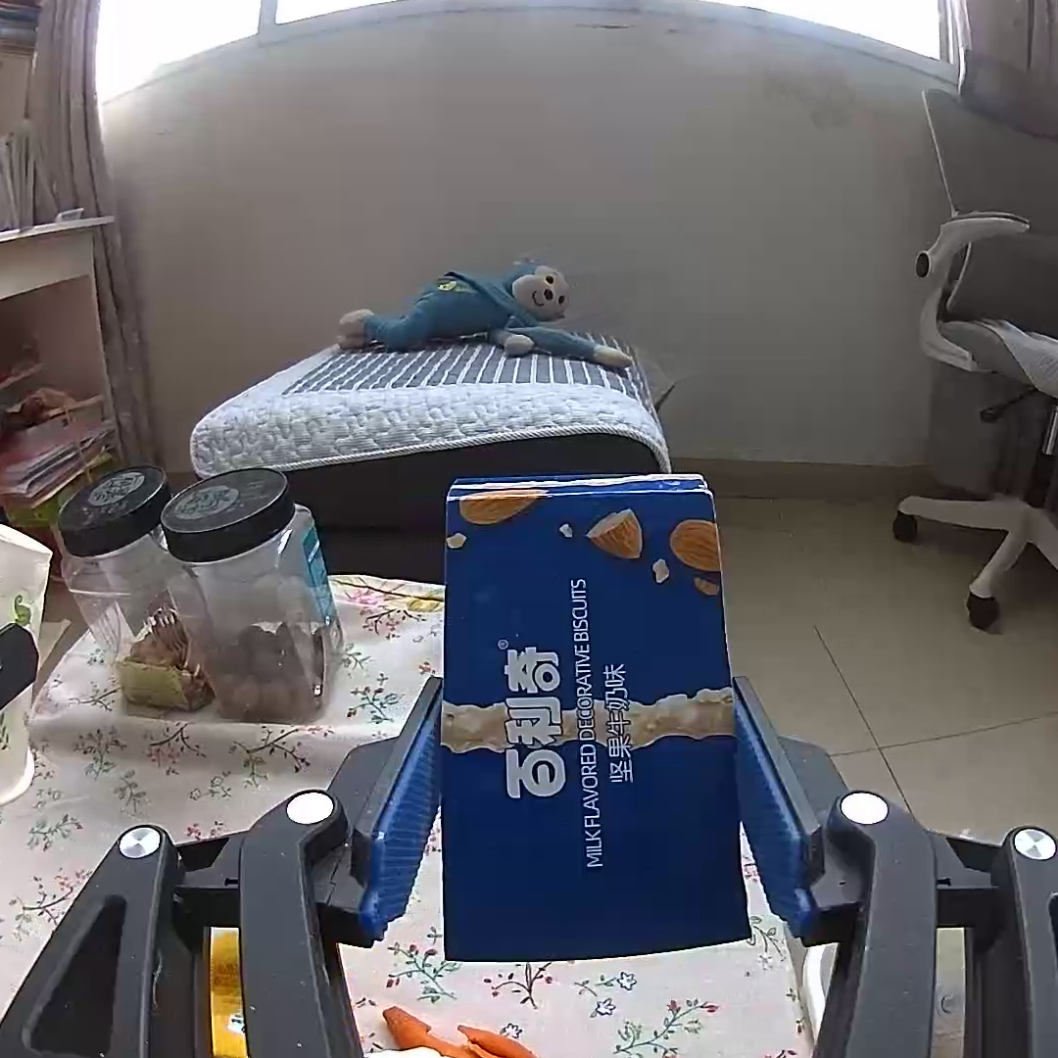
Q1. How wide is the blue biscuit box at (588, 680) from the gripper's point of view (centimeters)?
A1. 5.2 centimetres

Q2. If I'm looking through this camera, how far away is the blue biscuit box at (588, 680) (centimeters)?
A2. 10.6 centimetres

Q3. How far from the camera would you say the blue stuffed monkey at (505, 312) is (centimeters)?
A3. 86.4 centimetres

